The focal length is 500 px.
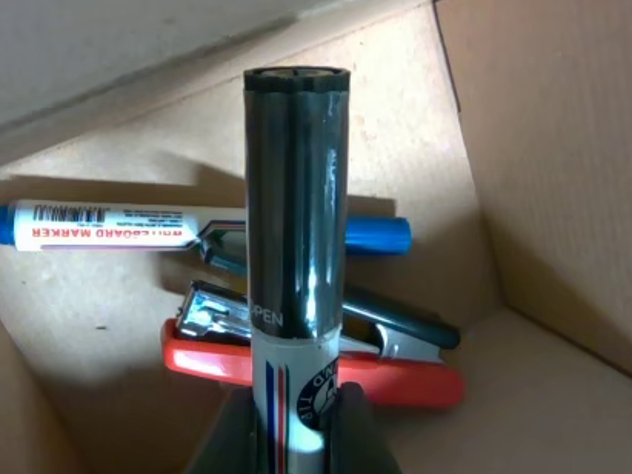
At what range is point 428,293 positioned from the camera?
212 millimetres

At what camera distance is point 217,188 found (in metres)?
0.18

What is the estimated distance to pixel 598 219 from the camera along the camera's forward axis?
151 mm

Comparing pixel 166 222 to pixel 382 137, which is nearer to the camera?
pixel 166 222

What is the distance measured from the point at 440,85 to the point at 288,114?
0.14 meters

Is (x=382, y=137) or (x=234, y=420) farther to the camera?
(x=382, y=137)

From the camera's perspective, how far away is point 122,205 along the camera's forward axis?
0.509 feet

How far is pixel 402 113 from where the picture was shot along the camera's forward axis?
0.19 metres

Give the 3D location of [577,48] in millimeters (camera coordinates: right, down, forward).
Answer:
(65, -47, 128)

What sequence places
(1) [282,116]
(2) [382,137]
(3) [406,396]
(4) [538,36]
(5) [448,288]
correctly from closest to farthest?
1. (1) [282,116]
2. (4) [538,36]
3. (3) [406,396]
4. (2) [382,137]
5. (5) [448,288]

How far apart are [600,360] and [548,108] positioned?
0.09 metres

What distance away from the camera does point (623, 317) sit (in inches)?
6.29

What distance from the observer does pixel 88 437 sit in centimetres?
18.1

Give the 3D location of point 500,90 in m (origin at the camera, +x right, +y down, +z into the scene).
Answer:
(0.059, -0.047, 0.163)

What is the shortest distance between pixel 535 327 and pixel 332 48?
5.25 inches

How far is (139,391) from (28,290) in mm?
55

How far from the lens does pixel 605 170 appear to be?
0.14 meters

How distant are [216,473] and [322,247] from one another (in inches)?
1.33

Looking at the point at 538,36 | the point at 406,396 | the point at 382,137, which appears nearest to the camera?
the point at 538,36

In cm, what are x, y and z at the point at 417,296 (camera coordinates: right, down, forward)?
(4.2, 2.5, 21.1)

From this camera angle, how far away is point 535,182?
169 millimetres

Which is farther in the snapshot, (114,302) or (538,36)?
(114,302)
